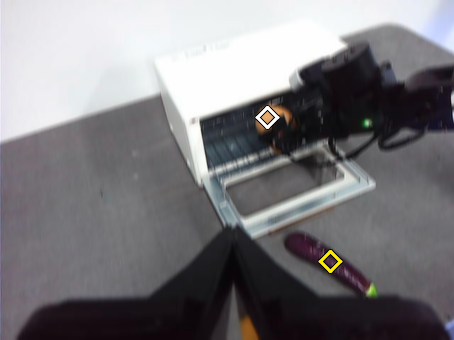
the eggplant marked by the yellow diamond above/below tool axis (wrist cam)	down by 24.8 cm
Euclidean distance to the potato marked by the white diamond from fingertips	43.5 cm
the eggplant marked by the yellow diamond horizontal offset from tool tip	right by 15.6 cm
